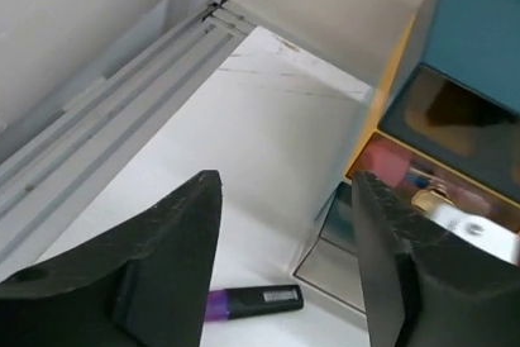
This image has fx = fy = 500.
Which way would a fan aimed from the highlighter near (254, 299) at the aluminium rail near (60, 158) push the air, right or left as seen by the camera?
Left
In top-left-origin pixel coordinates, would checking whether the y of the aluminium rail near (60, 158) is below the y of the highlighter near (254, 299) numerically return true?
Yes
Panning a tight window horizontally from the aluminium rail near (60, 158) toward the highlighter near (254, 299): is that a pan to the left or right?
Right
